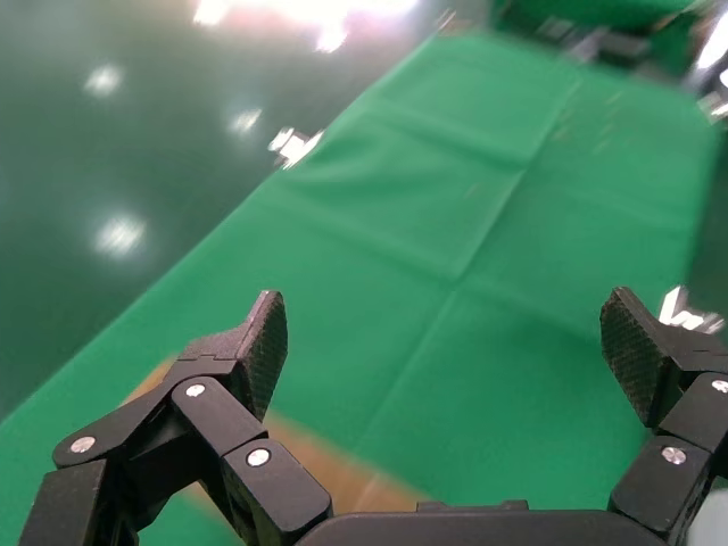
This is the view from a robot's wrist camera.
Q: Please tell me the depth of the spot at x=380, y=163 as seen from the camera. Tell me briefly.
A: About 32.0 in.
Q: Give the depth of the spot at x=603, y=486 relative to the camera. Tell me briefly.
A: Around 19.8 in.
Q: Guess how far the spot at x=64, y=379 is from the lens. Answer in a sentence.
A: Its depth is about 22.0 in.
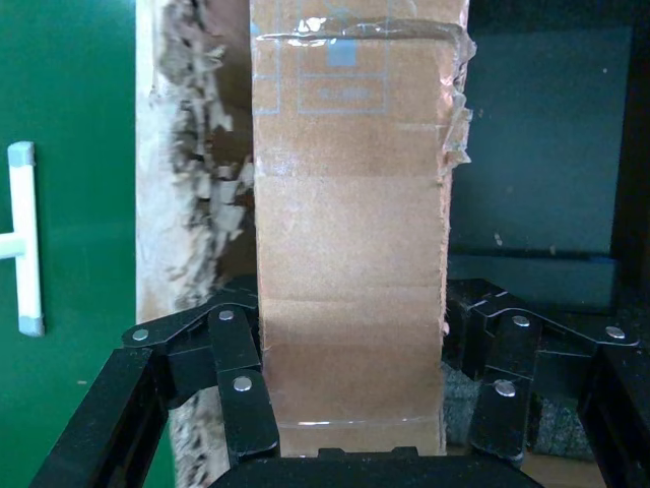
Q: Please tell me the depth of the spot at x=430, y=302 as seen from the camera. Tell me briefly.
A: About 4.7 in.
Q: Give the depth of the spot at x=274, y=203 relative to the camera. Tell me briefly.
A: Around 4.5 in.
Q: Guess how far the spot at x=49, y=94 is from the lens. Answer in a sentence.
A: Its depth is about 15.3 in.
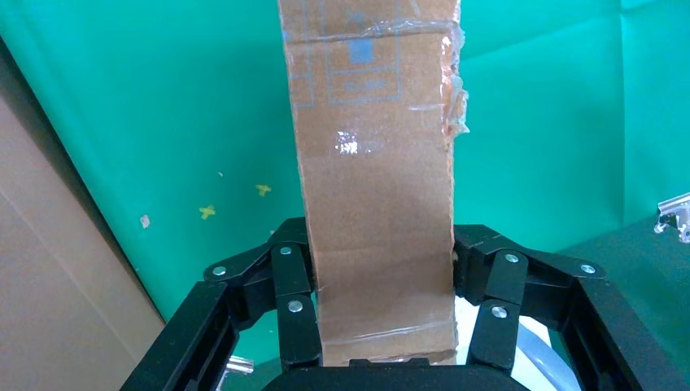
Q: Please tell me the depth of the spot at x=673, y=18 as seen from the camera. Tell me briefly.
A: About 16.2 in.
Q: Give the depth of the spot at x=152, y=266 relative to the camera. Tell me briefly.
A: Around 16.3 in.
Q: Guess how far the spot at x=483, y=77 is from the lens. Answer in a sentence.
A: Its depth is about 15.4 in.
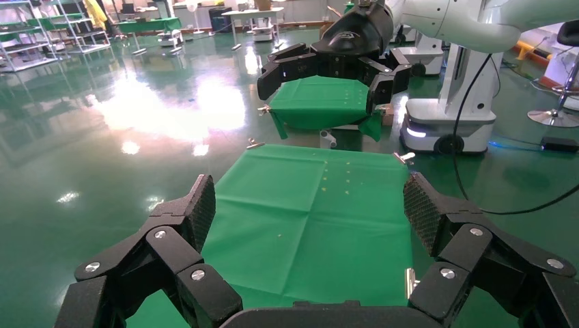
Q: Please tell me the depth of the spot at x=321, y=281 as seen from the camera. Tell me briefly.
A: About 26.8 in.
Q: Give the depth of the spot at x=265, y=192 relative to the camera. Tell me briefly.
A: Around 38.4 in.
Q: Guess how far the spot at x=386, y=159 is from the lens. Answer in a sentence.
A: Its depth is about 45.2 in.
